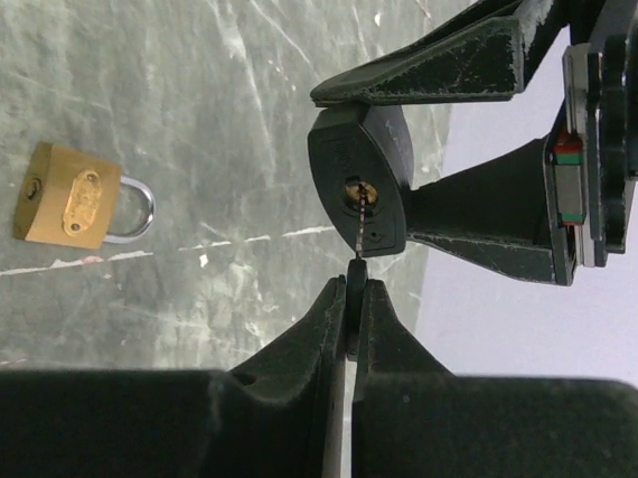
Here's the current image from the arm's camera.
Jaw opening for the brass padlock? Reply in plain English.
36 millimetres, roughly.
